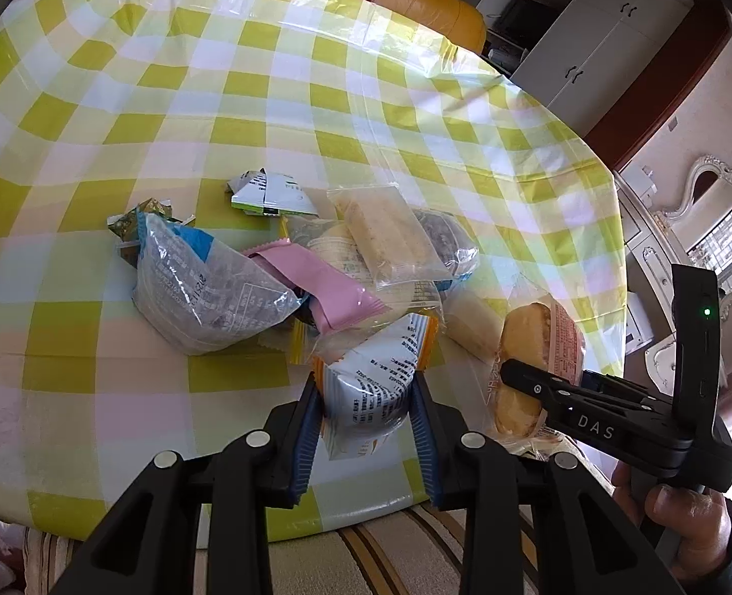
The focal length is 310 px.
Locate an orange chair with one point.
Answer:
(430,8)

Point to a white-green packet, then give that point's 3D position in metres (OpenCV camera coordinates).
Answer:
(269, 193), at (-0.062, -0.067, 0.185)

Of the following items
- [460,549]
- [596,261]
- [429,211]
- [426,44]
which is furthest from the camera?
[426,44]

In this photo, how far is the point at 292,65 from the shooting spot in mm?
337

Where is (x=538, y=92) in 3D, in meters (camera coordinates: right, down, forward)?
(1.192, -1.432, 1.560)

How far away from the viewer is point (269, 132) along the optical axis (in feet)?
0.91

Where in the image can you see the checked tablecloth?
(213, 95)

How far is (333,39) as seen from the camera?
36.2cm

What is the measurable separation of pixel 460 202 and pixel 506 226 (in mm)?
81

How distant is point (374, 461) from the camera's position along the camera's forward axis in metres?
0.16

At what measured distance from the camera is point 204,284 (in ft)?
0.38

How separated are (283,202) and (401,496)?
0.640 feet

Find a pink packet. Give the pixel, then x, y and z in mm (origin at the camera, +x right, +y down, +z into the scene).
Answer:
(320,282), at (-21, -7, 139)

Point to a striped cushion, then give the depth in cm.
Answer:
[391,564], 10.9 cm

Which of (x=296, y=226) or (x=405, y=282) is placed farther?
(x=296, y=226)

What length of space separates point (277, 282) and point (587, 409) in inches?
6.21

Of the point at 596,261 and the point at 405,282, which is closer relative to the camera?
the point at 405,282

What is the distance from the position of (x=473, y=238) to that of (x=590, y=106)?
74.63 inches

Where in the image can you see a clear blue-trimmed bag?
(203, 292)

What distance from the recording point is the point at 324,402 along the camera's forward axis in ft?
0.35

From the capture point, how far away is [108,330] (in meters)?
0.13

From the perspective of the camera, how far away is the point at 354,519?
0.450 feet

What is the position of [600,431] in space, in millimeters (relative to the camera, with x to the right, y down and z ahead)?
(110, 62, 105)
